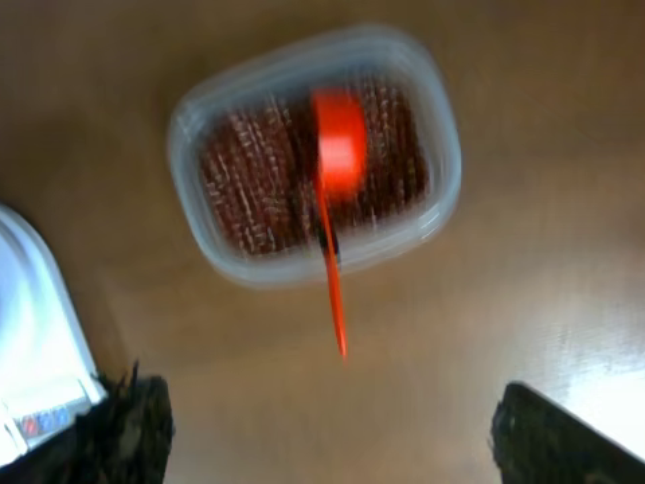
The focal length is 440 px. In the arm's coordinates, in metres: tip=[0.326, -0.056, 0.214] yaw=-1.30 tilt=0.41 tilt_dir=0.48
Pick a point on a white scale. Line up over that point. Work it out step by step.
White scale: at (7, 390)
Going straight down, the gripper lands at: (367, 281)
Offset right in the image: about -0.274 m
Offset up in the image: about -0.087 m
Image right, in the arm's axes = (cos(yaw), sin(yaw)) = (cos(-1.30), sin(-1.30)) = (0.267, -0.964)
Image up, in the arm's axes = (-sin(yaw), cos(yaw)) = (0.964, 0.267)
Move = offset right * image right + offset up * image up = -0.274 * (0.267, -0.964) + (-0.087) * (0.964, 0.267) = (-0.157, 0.241) m
Target = tip + move = (0.326, -0.056) + (-0.157, 0.241) = (0.169, 0.185) m
Distance to move = sqrt((-0.157)^2 + 0.241^2) = 0.288 m
Already lined up (within 0.02 m)? 0.288 >= 0.02, so no
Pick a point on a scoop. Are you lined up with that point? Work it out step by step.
Scoop: at (340, 168)
Going straight down, the gripper lands at: (367, 281)
Offset right in the image: about -0.016 m
Offset up in the image: about 0.075 m
Image right, in the arm's axes = (cos(yaw), sin(yaw)) = (cos(-1.30), sin(-1.30)) = (0.267, -0.964)
Image up, in the arm's axes = (-sin(yaw), cos(yaw)) = (0.964, 0.267)
Move = offset right * image right + offset up * image up = -0.016 * (0.267, -0.964) + 0.075 * (0.964, 0.267) = (0.068, 0.035) m
Target = tip + move = (0.326, -0.056) + (0.068, 0.035) = (0.394, -0.021) m
Distance to move = sqrt(0.068^2 + 0.035^2) = 0.076 m
Lined up (within 0.02 m)? 0.076 >= 0.02, so no
